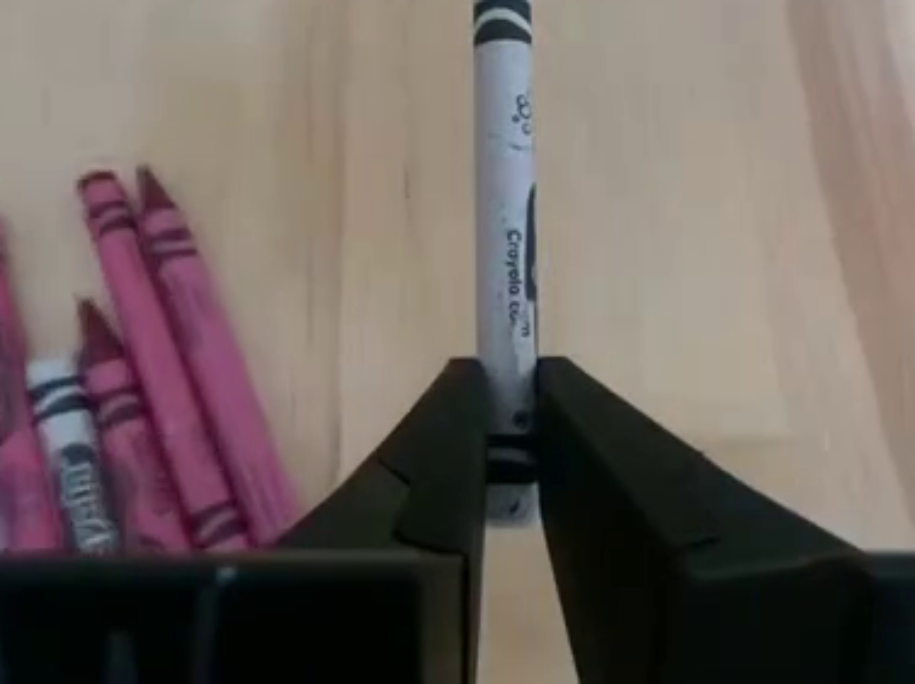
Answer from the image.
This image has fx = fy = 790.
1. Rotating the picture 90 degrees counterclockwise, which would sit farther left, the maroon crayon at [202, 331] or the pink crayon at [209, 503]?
the maroon crayon
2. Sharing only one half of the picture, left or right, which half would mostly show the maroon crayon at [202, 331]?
left
